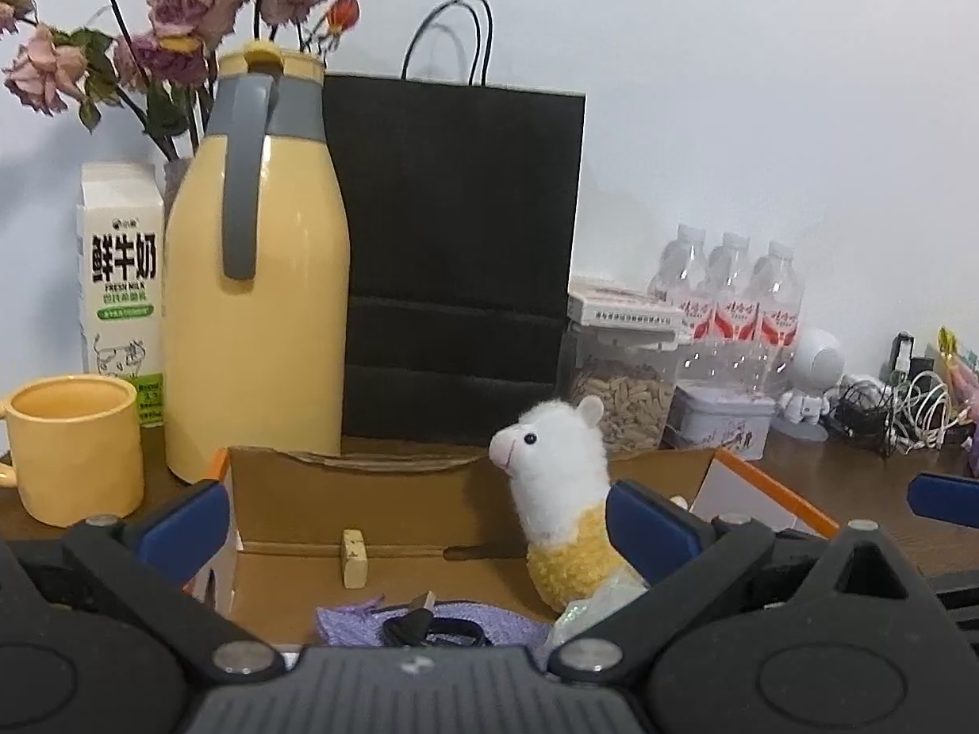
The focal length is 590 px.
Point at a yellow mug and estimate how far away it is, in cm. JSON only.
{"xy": [75, 425], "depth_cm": 31.3}
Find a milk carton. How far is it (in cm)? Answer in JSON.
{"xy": [120, 214], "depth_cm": 44.5}
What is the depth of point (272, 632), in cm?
26.8
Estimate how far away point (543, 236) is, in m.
0.51
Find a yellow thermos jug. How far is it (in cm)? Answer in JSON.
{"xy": [256, 228], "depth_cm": 34.0}
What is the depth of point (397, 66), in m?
0.58
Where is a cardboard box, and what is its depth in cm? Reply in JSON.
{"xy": [437, 522], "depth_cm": 35.0}
